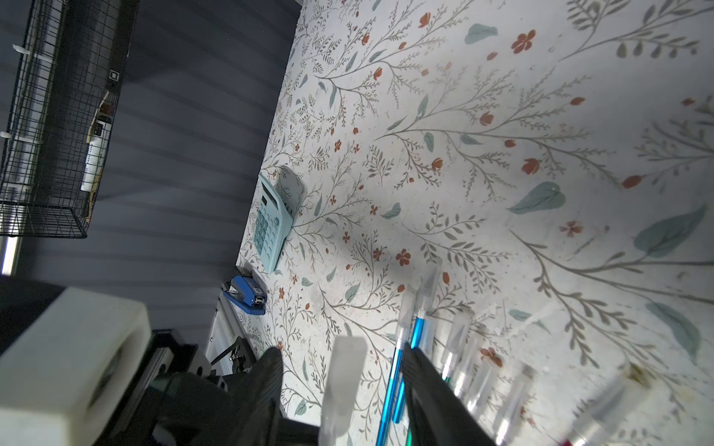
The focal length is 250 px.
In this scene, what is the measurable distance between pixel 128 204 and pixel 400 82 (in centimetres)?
57.1

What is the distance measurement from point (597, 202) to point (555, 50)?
0.112m

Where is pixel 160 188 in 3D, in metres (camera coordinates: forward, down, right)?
(0.539, -0.061, -0.398)

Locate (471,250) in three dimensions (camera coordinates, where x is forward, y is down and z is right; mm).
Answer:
(209, 25, 106)

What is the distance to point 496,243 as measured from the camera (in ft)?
0.643

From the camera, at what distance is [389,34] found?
330mm

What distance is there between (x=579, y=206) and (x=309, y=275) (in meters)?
0.310

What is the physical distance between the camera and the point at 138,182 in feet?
1.695

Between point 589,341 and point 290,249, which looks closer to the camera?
point 589,341

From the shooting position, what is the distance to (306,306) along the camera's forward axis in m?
0.371

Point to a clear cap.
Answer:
(342,386)

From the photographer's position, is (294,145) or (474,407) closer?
(474,407)

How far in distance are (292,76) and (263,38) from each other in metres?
0.126

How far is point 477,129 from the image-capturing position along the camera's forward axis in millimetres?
222

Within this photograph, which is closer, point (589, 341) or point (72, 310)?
point (72, 310)

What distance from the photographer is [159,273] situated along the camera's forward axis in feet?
1.903

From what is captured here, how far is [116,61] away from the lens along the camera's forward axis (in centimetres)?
35.0

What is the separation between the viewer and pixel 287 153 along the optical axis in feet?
1.658
